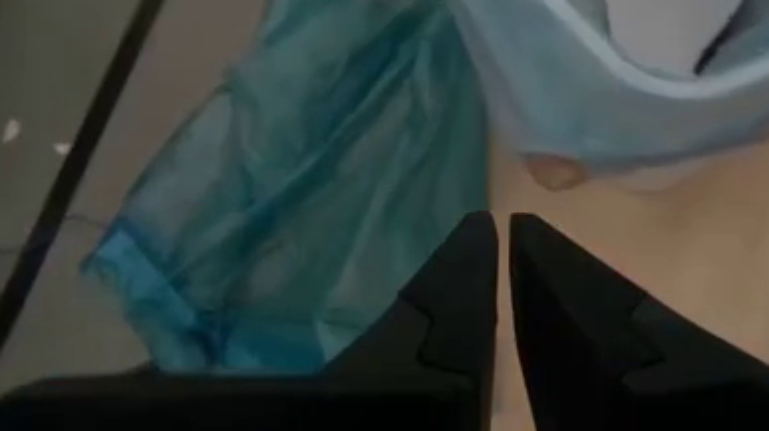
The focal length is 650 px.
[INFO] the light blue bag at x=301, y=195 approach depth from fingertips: 0.328 m
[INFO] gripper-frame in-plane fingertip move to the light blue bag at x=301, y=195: 0.119 m to the left; 0.151 m down
